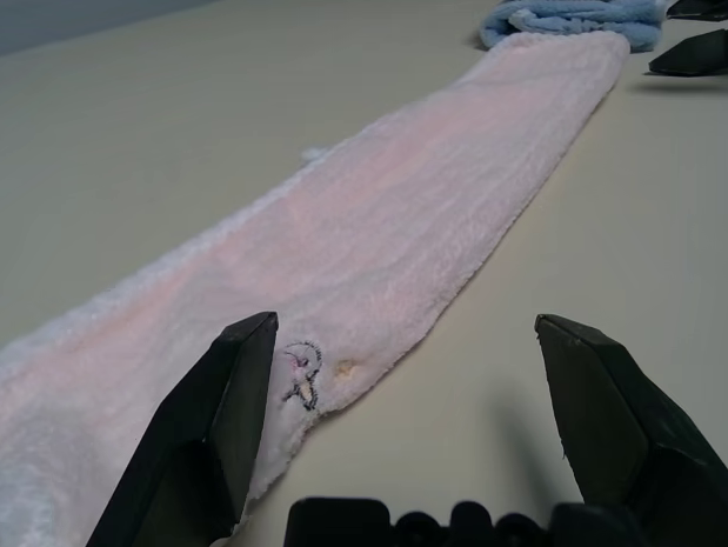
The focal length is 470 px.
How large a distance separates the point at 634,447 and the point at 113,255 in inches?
9.55

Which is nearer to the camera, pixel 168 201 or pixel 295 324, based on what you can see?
pixel 295 324

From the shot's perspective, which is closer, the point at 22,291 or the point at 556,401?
the point at 556,401

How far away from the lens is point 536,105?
29.9 centimetres

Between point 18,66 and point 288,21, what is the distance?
0.372 meters

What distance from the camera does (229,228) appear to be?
0.689 feet

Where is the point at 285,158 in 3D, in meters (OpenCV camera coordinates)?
(-0.054, -0.079, 0.316)

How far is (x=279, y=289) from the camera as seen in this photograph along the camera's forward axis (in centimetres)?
18.4

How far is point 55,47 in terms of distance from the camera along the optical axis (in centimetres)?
69.1

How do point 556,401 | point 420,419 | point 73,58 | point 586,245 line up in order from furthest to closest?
point 73,58 > point 586,245 > point 420,419 > point 556,401

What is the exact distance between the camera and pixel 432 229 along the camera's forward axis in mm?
208

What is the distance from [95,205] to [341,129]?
17.4 cm

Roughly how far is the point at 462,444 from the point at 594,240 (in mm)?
125

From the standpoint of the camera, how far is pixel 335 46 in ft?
1.816

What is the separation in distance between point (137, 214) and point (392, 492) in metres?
0.222

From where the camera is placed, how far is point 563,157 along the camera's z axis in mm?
280

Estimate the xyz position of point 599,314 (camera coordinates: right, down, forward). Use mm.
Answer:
(90, 16, 178)

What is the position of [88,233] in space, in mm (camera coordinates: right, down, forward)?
(-155, -23, 260)

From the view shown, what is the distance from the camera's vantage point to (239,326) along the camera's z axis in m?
0.109

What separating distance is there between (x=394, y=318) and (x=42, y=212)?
0.809 ft

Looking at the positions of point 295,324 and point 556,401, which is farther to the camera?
point 295,324

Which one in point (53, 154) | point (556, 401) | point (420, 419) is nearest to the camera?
point (556, 401)

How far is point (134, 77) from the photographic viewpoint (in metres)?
0.524
